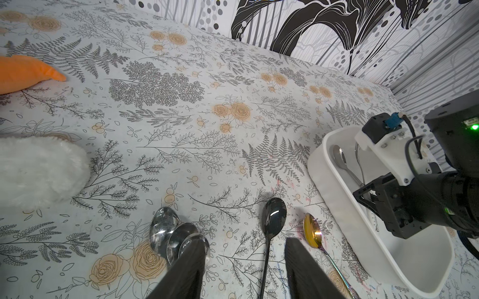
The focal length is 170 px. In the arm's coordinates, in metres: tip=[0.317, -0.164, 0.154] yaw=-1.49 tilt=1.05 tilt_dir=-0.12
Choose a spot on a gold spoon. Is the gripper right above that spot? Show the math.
Gold spoon: pixel (312, 233)
Going straight down, the gripper lands at: (205, 254)
Offset right in the image: about 0.153 m
Offset up in the image: about 0.026 m
Image right, in the arm's axes = (cos(yaw), sin(yaw)) = (cos(-1.49), sin(-1.49)) = (0.081, -0.997)
Image up, in the arm's axes = (-sin(yaw), cos(yaw)) = (0.997, 0.081)
Move = offset right * image right + offset up * image up = 0.153 * (0.081, -0.997) + 0.026 * (0.997, 0.081) = (0.038, -0.150) m
Goal = tip + move = (0.317, -0.164) + (0.038, -0.150) = (0.355, -0.314) m
Distance to move = sqrt(0.038^2 + (-0.150)^2) = 0.155 m
Lined up (within 0.02 m)? 0.155 >= 0.02, so no
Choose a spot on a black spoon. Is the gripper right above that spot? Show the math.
Black spoon: pixel (273, 217)
Going straight down, the gripper lands at: (205, 254)
Offset right in the image: about 0.088 m
Offset up in the image: about 0.042 m
Image right, in the arm's axes = (cos(yaw), sin(yaw)) = (cos(-1.49), sin(-1.49)) = (0.081, -0.997)
Image up, in the arm's axes = (-sin(yaw), cos(yaw)) = (0.997, 0.081)
Move = offset right * image right + offset up * image up = 0.088 * (0.081, -0.997) + 0.042 * (0.997, 0.081) = (0.049, -0.084) m
Goal = tip + move = (0.317, -0.164) + (0.049, -0.084) = (0.366, -0.248) m
Distance to move = sqrt(0.049^2 + (-0.084)^2) = 0.097 m
Lined up (within 0.02 m)? 0.097 >= 0.02, so no
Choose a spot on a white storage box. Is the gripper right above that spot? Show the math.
White storage box: pixel (334, 168)
Going straight down, the gripper lands at: (205, 254)
Offset right in the image: about 0.175 m
Offset up in the image: about 0.106 m
Image right, in the arm's axes = (cos(yaw), sin(yaw)) = (cos(-1.49), sin(-1.49)) = (0.081, -0.997)
Image up, in the arm's axes = (-sin(yaw), cos(yaw)) = (0.997, 0.081)
Move = offset right * image right + offset up * image up = 0.175 * (0.081, -0.997) + 0.106 * (0.997, 0.081) = (0.120, -0.166) m
Goal = tip + move = (0.317, -0.164) + (0.120, -0.166) = (0.437, -0.330) m
Distance to move = sqrt(0.120^2 + (-0.166)^2) = 0.205 m
Lined up (within 0.02 m)? 0.205 >= 0.02, so no
